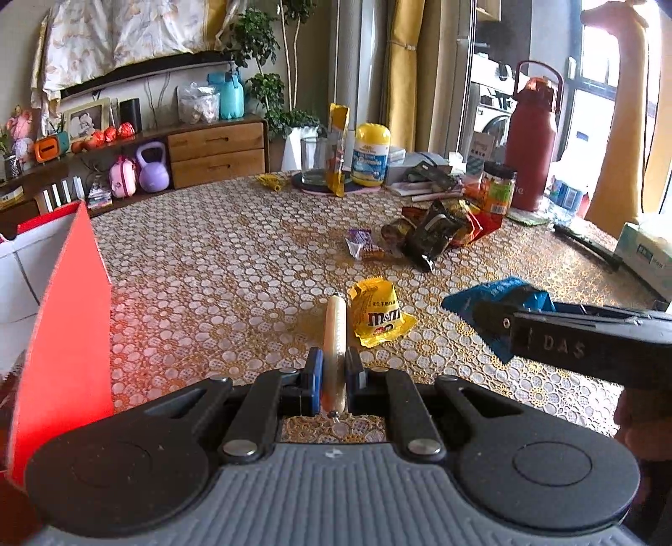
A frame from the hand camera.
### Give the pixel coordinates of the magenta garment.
I can't answer that: there isn't a magenta garment in the photo.

### Can you measure point (x=580, y=395) to point (x=123, y=324) in millimeters?
399mm.

### table visible?
Yes.

